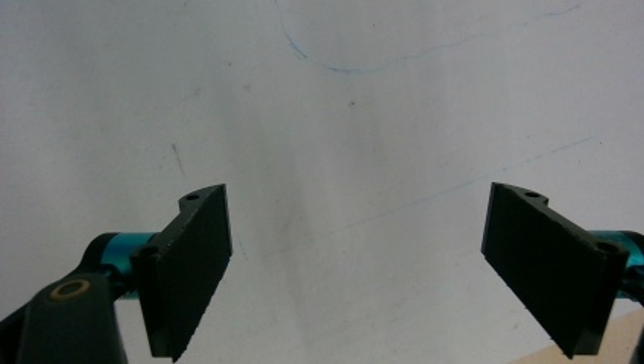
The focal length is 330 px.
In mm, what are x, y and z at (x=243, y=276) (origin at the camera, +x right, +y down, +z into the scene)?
(-39, 48, 166)

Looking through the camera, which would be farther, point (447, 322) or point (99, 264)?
point (447, 322)

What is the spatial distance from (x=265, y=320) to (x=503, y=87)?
0.18m

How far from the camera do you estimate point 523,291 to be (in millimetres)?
88

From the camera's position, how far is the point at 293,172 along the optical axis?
0.16 meters

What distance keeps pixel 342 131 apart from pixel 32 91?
134mm

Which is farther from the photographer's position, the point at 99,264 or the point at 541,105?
the point at 541,105

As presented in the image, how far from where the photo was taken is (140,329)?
0.16m

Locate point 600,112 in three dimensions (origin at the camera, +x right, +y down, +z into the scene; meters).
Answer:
(0.160, -0.039, 0.187)

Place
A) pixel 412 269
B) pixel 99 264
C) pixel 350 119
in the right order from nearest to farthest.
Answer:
1. pixel 99 264
2. pixel 350 119
3. pixel 412 269

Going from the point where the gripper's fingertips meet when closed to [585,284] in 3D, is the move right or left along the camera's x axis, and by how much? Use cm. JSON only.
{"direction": "right", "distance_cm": 4.6}

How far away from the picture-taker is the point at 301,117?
15.8 cm

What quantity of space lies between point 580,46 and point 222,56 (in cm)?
18.9

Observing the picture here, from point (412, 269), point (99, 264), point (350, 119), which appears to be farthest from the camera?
point (412, 269)

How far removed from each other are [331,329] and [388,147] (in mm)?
103

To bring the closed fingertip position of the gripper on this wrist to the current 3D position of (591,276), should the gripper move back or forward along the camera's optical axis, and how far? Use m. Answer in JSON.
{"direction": "back", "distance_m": 0.046}

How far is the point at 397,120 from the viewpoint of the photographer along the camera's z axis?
0.17 m

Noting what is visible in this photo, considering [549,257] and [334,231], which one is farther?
[334,231]

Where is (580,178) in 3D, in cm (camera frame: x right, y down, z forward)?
(15.3, -0.2, 19.3)

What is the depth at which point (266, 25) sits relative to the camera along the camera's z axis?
0.486 feet

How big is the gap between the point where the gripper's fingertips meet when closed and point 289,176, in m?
0.06

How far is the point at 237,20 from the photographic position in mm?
146

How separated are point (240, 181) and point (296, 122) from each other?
3.9 centimetres

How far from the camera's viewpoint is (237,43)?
14.7 centimetres

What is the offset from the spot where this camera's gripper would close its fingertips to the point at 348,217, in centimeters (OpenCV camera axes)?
(0.5, 1.2, 5.9)

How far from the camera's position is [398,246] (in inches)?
7.04

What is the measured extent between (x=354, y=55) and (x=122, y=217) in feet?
0.43
